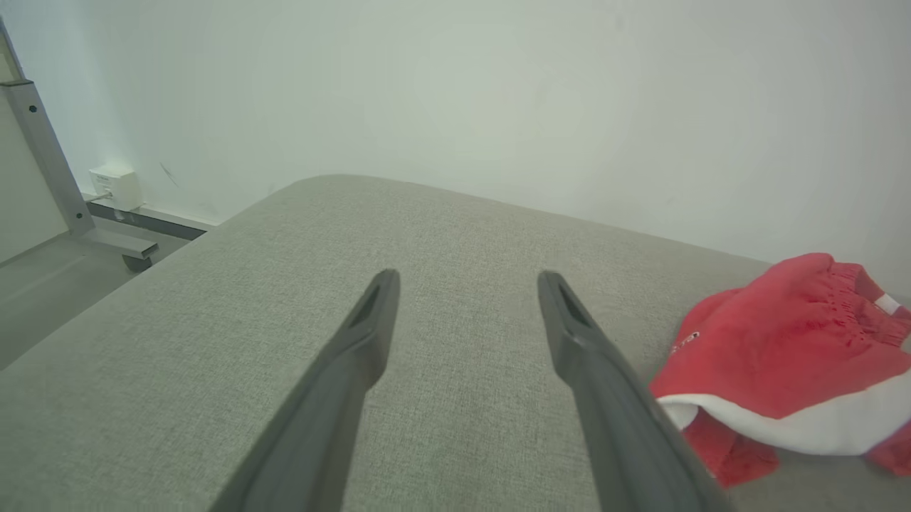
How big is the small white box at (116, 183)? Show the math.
Actual span ≈ 12.4 cm
Opposite edges: (109, 163), (126, 210)
Apparent span = √((126 − 109)² + (210 − 163)²) = 50 px
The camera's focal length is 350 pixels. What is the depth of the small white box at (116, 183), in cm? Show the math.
Distance from the camera = focal length × actual span ÷ apparent span = 350 × 12.4 ÷ 50 = 86.8 cm
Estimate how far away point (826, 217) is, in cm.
57.0
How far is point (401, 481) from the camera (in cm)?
17.4
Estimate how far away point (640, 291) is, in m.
0.318
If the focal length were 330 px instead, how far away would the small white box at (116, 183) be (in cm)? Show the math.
Distance from the camera = focal length × actual span ÷ apparent span = 330 × 12.4 ÷ 50 = 81.8 cm
